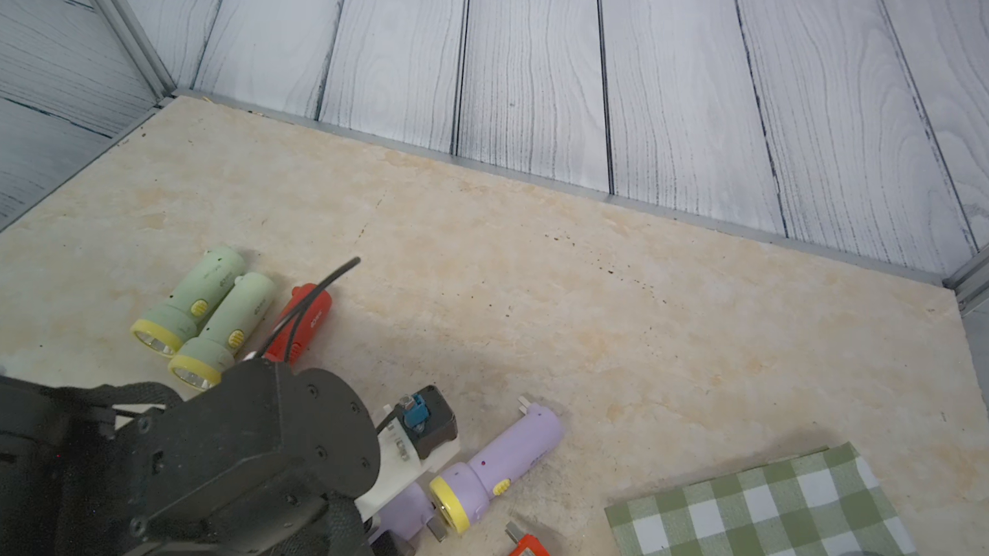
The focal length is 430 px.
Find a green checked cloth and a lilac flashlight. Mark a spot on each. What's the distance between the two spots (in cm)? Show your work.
Green checked cloth: pixel (733, 542), depth ≈ 33.8 cm
Lilac flashlight: pixel (469, 483), depth ≈ 33.7 cm
Difference in the image plane ≈ 20.9 cm
Depth difference = 33.8 - 33.7 = 0.1 cm
Straight-line distance = sqrt(difference in the image plane^2 + depth difference^2) = sqrt(20.9^2 + 0.1^2) = 20.9 cm
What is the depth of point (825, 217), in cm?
50.1
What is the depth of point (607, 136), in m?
0.530
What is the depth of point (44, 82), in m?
0.554
